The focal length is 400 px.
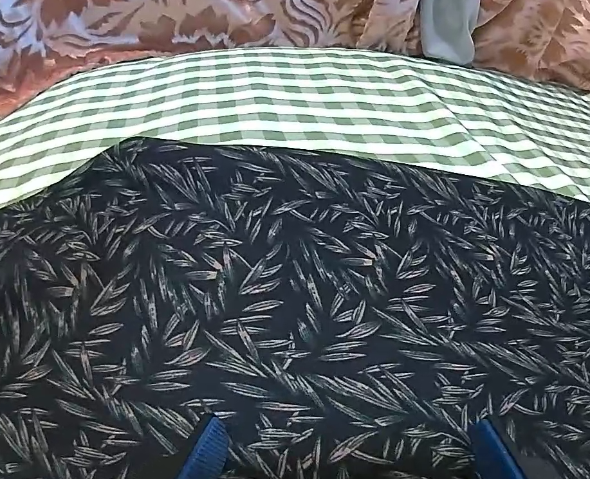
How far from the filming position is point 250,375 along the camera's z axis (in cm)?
12.6

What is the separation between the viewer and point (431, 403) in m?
0.118

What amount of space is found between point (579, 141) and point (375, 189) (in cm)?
35.3

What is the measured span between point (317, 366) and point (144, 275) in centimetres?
7.9

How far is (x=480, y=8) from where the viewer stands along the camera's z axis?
1.234 ft

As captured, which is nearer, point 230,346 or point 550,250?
point 230,346

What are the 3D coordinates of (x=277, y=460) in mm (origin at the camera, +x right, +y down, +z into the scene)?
(-7, 63, 103)

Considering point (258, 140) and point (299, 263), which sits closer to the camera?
point (299, 263)

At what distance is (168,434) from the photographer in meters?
0.110

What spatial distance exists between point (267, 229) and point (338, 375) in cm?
6.9

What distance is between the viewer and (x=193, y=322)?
14.0 centimetres

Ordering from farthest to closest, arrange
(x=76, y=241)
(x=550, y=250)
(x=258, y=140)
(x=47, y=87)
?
(x=47, y=87), (x=258, y=140), (x=550, y=250), (x=76, y=241)

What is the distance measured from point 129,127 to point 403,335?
0.796ft

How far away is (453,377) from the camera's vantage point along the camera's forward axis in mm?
126

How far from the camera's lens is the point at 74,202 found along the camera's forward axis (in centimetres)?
17.3

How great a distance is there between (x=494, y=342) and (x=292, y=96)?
10.00 inches

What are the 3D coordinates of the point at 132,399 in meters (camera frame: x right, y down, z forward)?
(-0.056, 0.050, 0.118)

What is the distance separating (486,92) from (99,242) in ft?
1.354

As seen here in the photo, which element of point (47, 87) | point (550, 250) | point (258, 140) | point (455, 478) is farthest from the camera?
point (47, 87)

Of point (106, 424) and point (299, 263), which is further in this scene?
point (299, 263)

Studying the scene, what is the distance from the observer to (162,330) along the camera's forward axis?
0.137 metres

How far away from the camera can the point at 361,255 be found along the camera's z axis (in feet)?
0.543

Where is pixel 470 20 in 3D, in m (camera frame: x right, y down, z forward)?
(0.192, -0.275, 0.391)
